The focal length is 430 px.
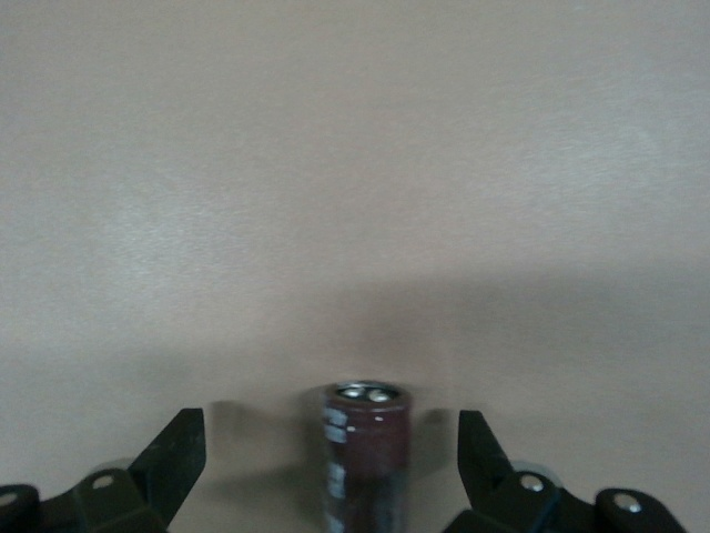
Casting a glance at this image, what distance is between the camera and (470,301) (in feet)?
0.51

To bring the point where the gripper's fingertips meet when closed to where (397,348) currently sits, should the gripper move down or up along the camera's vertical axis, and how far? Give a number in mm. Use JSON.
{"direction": "up", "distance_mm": 35}

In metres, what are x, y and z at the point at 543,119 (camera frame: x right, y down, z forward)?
(0.067, -0.055, 0.154)

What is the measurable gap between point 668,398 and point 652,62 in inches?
4.77

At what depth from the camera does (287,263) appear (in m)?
0.15

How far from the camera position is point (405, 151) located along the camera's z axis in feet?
0.51

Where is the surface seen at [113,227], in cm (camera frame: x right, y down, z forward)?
(-8.9, -1.6, 15.6)

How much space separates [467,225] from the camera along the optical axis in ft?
0.51

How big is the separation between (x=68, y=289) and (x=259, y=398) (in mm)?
80

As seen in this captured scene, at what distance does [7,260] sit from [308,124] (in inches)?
4.77

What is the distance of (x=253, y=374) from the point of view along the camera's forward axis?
155 mm

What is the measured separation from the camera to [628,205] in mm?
154

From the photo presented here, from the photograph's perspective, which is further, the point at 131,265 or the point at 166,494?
the point at 131,265

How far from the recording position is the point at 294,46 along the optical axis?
15.5 centimetres

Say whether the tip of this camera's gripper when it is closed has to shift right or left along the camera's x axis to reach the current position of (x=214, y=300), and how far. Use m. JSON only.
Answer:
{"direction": "left", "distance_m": 0.042}

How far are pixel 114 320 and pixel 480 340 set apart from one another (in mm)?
133

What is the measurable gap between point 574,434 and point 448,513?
0.175 feet

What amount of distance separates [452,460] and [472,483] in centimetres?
2.3

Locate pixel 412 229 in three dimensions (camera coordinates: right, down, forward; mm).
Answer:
(19, -15, 155)

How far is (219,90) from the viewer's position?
15.6cm

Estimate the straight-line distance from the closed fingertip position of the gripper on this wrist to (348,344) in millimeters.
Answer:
38

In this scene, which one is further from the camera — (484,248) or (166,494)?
(484,248)

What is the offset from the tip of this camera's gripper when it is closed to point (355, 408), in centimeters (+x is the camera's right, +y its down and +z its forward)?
(0.9, -2.1, -3.6)

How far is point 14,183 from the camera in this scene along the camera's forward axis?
0.16 metres
